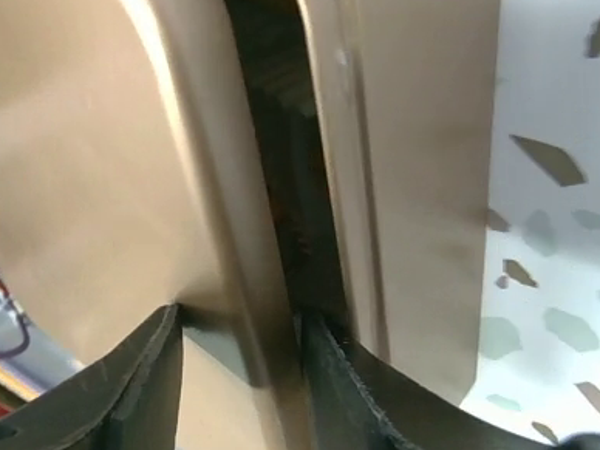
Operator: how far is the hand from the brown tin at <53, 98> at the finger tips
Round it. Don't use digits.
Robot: three inches
